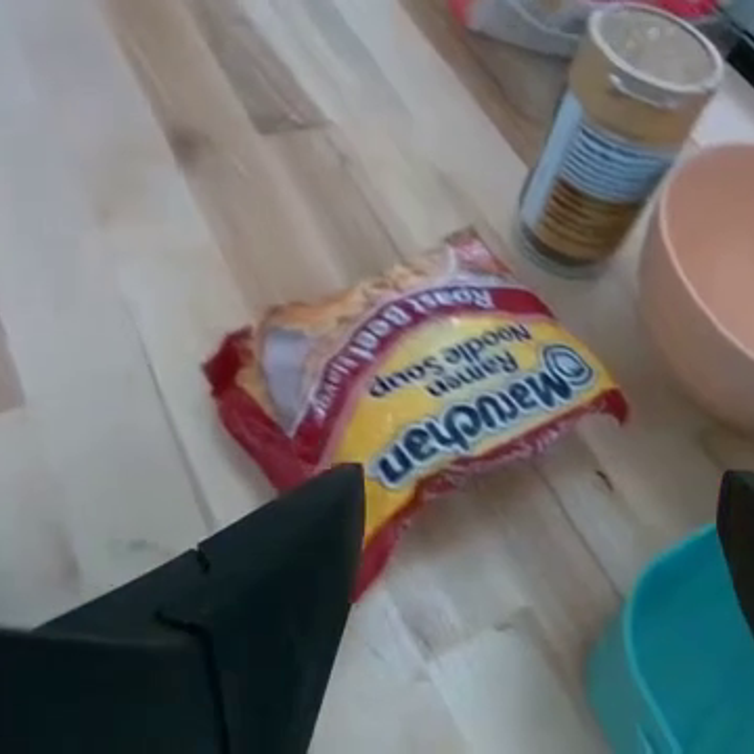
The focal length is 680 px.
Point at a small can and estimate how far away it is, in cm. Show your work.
Location: (646, 70)
Endpoints: (554, 119), (670, 164)
Apparent span = √((670 - 554)² + (164 - 119)²) = 124 px
Real span ≈ 5.2 cm
Distance from the camera = focal length · real span / apparent span = 680 · 5.2 / 124 = 28.5 cm
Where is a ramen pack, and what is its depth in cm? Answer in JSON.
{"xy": [419, 378], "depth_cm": 22.4}
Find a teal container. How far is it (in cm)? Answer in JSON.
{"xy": [683, 698], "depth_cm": 24.4}
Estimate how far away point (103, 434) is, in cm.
24.5
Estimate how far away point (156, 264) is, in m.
0.289
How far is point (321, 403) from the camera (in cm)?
22.5
